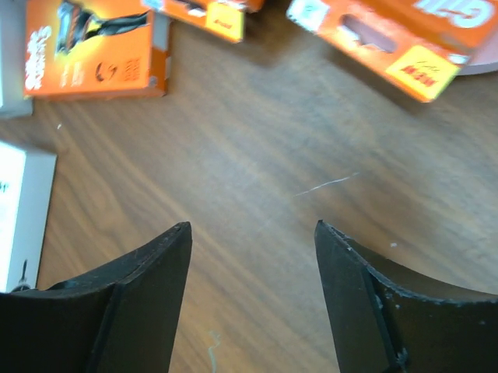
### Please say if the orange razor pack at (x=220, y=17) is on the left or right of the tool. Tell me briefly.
The orange razor pack at (x=220, y=17)? left.

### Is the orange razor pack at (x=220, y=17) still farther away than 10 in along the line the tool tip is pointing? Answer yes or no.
no

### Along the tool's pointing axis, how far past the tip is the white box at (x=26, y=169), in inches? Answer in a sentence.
It's 5.4 in.

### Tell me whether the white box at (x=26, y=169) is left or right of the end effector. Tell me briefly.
From what I can see, left.

